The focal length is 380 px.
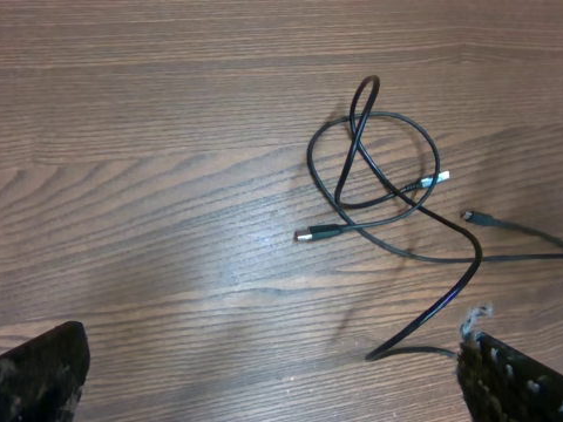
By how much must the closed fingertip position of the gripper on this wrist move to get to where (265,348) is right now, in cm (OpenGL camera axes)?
(-1.2, -8.2, -22.6)

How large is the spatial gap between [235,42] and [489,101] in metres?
0.282

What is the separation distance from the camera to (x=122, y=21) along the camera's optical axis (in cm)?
35.1

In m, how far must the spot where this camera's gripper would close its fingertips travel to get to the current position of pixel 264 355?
0.242

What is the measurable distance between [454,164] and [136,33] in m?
0.337

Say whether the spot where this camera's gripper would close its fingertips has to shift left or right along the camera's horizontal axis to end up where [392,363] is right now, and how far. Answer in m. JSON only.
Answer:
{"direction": "right", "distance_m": 0.101}

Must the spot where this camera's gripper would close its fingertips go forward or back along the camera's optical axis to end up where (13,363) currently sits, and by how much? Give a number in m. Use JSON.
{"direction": "back", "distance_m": 0.025}

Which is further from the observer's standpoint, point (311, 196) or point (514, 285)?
point (514, 285)

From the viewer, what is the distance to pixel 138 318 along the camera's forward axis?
0.306 metres

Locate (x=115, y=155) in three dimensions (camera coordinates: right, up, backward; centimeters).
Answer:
(-14.3, 4.8, -32.6)

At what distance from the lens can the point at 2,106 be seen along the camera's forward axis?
12.41 inches

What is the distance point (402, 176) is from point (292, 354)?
0.655 ft

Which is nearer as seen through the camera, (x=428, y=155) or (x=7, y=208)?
(x=7, y=208)

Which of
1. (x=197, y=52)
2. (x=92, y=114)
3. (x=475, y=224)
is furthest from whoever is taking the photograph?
(x=475, y=224)

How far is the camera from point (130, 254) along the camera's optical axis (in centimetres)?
31.4

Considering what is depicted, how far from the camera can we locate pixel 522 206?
401 millimetres

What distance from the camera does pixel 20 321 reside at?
0.288 metres

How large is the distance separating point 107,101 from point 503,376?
1.147 feet

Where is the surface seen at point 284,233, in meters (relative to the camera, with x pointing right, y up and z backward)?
(0.003, -0.021, -0.343)

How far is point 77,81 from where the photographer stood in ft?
1.088

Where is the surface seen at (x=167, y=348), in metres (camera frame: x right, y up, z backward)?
(-0.092, -0.111, -0.306)

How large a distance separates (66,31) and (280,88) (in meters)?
0.200

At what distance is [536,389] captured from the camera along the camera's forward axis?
0.225 ft

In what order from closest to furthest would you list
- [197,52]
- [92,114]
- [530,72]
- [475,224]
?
[92,114] < [197,52] < [475,224] < [530,72]

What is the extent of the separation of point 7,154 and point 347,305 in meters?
0.315

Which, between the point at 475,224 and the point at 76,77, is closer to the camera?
the point at 76,77

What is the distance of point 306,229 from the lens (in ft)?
1.145
